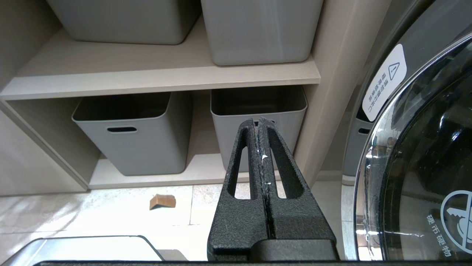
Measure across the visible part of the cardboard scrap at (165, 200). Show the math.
Real size ≈ 8.7 cm
Edges: (149, 202), (175, 199)
Size in the image = √((175 − 149)² + (202 − 199)²) = 26 px
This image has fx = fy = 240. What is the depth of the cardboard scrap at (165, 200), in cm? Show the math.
Distance = focal length × real size / size in the image = 240 × 8.7 / 26 = 80.3 cm
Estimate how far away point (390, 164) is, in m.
0.30
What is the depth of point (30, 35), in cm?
60.9
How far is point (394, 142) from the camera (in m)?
0.28
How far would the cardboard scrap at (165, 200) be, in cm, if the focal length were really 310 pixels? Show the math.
Distance = focal length × real size / size in the image = 310 × 8.7 / 26 = 103.7 cm
